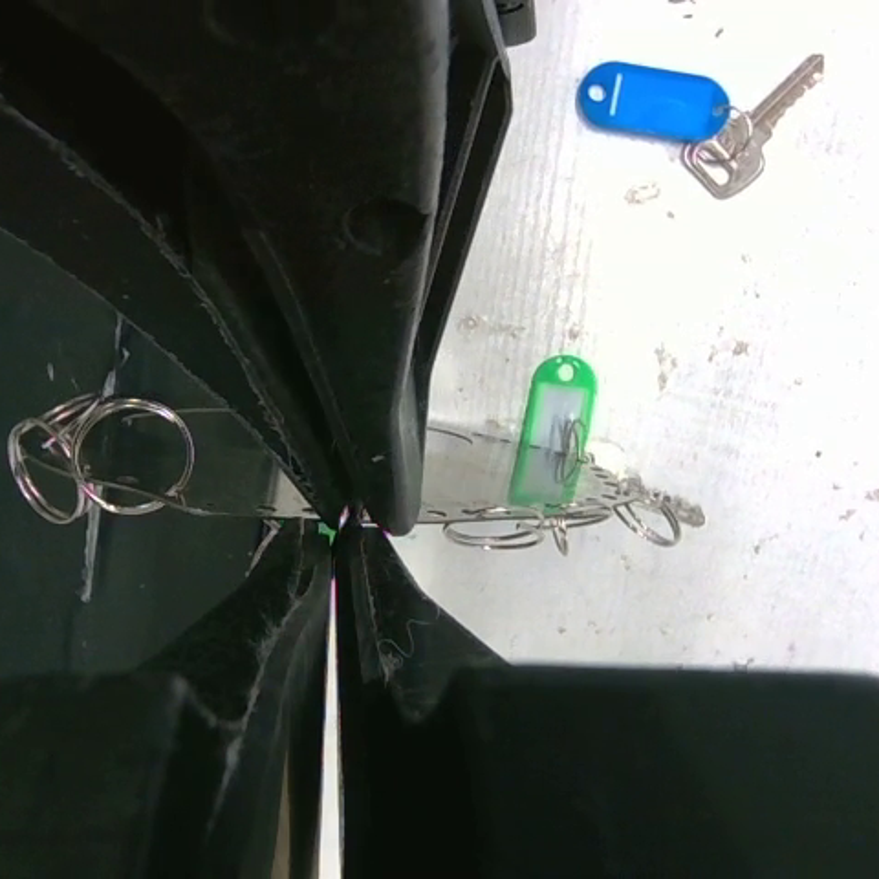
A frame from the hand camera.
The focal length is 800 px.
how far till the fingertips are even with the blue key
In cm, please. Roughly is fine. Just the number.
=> 17
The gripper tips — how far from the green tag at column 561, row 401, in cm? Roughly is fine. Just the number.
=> 16
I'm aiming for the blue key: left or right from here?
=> right
